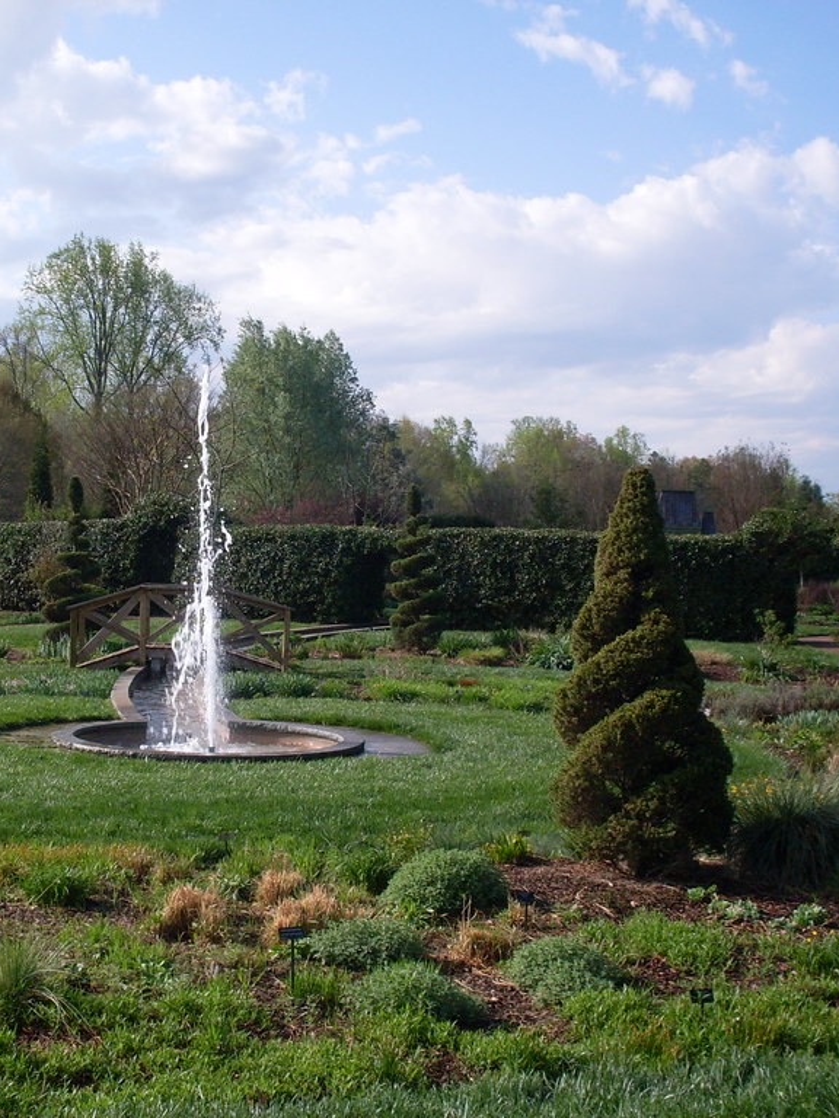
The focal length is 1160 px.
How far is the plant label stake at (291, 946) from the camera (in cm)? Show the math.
Opposite edges: (280, 928), (294, 993)
Real span ≈ 28.7 cm
Span in pixels = √((294 - 280)² + (993 - 928)²) = 66 px
Distance from the camera = focal length × real span / span in pixels = 1160 × 28.7 / 66 = 504.4 cm
